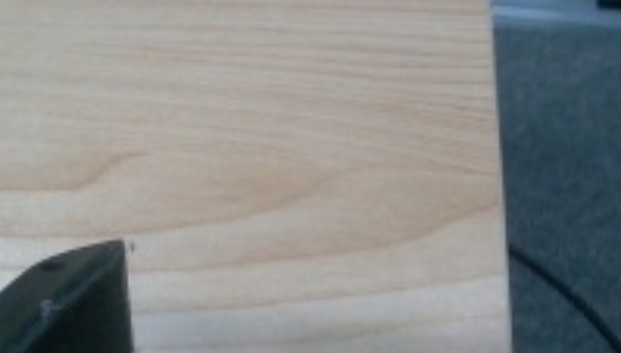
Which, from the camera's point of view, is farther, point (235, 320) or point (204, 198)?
point (204, 198)

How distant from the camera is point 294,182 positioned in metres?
0.167

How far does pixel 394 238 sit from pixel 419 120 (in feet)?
0.134

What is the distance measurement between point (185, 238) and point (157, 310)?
0.064 feet

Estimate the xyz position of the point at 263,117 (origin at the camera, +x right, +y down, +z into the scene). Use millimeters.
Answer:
(-12, -15, 183)

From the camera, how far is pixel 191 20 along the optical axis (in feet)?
0.697

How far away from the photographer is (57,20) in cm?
21.3

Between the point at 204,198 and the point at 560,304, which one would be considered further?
the point at 560,304

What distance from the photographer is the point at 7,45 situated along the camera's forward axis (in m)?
0.206

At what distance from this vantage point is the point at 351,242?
0.154 metres

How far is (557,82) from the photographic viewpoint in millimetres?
1143

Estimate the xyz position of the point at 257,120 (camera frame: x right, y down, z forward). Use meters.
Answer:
(-0.014, -0.014, 0.182)

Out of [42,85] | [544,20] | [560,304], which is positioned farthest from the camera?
[544,20]

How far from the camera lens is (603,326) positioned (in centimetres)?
83.8

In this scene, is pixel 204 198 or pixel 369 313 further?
pixel 204 198

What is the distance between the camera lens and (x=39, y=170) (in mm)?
171

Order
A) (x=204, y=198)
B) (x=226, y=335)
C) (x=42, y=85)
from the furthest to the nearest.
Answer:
1. (x=42, y=85)
2. (x=204, y=198)
3. (x=226, y=335)

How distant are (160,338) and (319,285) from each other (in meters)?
0.035

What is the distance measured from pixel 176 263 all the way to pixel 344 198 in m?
0.042

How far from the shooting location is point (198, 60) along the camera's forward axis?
0.199 meters

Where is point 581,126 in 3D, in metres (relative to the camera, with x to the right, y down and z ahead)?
(0.430, -0.078, 1.070)

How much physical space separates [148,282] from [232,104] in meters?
0.059

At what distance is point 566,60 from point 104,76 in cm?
111.8
